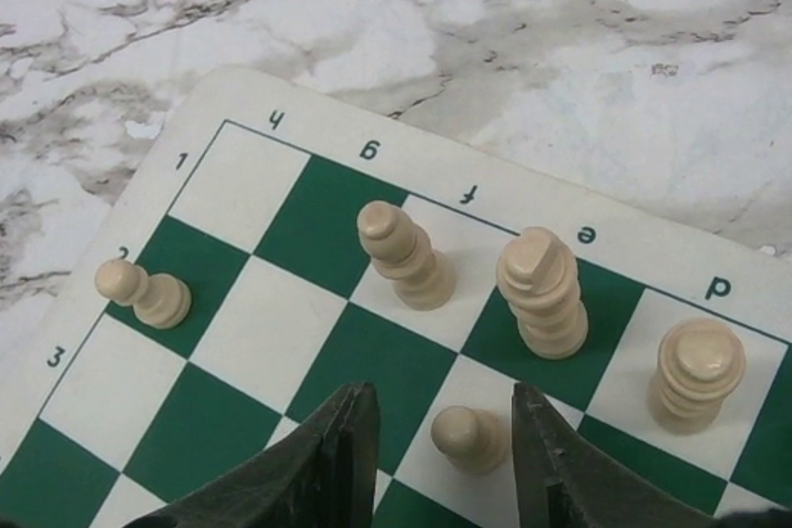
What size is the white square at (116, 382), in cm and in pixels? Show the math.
Physical size ≈ 3.6 cm
Opposite edges: (80, 443), (144, 337)
Size in the image = √((144 - 80)² + (443 - 337)²) = 124 px
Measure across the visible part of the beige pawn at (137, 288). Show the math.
Physical size ≈ 2.7 cm
Opposite edges: (98, 269), (186, 313)
Size in the image = √((186 - 98)² + (313 - 269)²) = 98 px
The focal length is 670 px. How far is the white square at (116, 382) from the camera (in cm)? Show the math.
Depth = focal length · physical size / size in the image = 670 · 3.6 / 124 = 19.5 cm
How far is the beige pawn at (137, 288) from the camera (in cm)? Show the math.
Depth = focal length · physical size / size in the image = 670 · 2.7 / 98 = 18.5 cm
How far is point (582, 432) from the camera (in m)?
0.17
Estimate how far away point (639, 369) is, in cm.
16.8
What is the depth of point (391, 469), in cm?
17.5
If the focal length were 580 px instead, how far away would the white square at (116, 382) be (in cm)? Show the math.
Depth = focal length · physical size / size in the image = 580 · 3.6 / 124 = 16.8 cm
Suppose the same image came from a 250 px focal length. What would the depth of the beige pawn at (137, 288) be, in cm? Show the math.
Depth = focal length · physical size / size in the image = 250 · 2.7 / 98 = 6.9 cm
